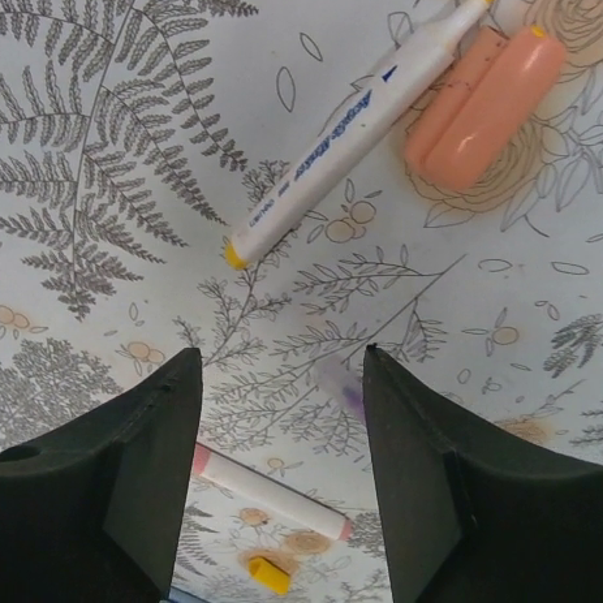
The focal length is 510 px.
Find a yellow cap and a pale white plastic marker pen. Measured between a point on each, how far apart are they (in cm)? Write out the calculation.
Yellow cap: at (266, 573), depth: about 32.6 cm
Pale white plastic marker pen: at (425, 55), depth: about 13.1 cm
Gap across the image: about 24.5 cm
Depth gap = 32.6 - 13.1 = 19.5 cm
Straight-line distance = sqrt(gap across the image^2 + depth gap^2) = sqrt(24.5^2 + 19.5^2) = 31.3 cm
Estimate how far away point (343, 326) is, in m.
0.199
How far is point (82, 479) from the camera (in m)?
0.064
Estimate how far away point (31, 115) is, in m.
0.161
